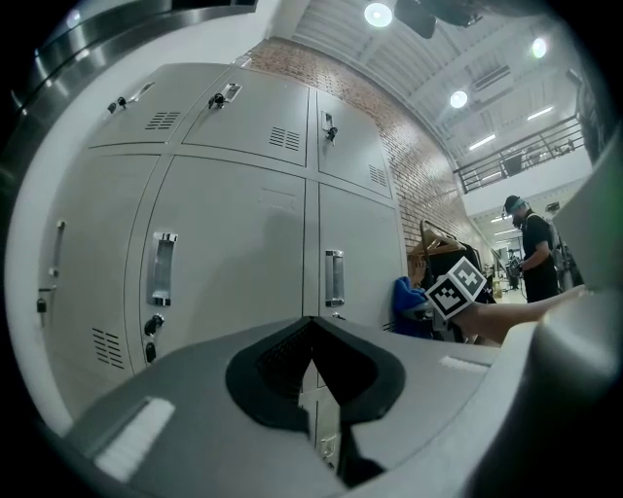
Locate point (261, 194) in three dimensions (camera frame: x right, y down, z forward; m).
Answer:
(-0.090, -0.096, 0.246)

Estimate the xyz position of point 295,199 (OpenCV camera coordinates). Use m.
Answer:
(-0.031, -0.092, 0.272)

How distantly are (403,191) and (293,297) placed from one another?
1.882 meters

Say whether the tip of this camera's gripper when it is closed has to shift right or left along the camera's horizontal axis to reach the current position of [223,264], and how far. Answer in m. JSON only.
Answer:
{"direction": "left", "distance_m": 0.141}

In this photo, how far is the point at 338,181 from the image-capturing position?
32.9 centimetres

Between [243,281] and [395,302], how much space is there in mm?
342

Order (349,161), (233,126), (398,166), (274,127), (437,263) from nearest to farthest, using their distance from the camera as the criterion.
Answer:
1. (233,126)
2. (274,127)
3. (349,161)
4. (437,263)
5. (398,166)

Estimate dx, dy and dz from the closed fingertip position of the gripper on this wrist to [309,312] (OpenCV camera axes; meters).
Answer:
(-0.013, 0.060, 0.132)

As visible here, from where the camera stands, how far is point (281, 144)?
0.284 m

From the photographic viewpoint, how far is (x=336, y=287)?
27.3 cm

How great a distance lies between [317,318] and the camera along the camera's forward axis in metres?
0.100

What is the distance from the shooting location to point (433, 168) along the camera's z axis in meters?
2.320

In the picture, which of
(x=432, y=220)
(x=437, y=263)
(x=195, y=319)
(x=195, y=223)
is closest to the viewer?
(x=195, y=319)

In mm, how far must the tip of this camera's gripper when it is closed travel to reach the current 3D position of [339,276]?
176

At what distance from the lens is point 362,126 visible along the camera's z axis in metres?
0.448

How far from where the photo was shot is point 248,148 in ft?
0.821

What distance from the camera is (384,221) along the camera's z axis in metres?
0.376

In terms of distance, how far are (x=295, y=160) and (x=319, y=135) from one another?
0.449 feet

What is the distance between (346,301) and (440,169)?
4.224 meters

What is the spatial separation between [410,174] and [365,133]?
1859 mm

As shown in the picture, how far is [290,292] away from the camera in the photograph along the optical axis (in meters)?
0.237

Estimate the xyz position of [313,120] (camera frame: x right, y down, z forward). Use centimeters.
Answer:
(0.6, -37.0, 34.6)

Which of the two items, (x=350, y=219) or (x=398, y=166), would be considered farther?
(x=398, y=166)

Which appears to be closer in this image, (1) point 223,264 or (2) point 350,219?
(1) point 223,264

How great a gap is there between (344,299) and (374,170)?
389 millimetres

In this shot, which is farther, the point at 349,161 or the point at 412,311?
the point at 349,161

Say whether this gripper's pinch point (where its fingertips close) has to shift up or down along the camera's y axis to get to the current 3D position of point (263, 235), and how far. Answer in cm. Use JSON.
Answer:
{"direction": "up", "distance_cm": 7.3}
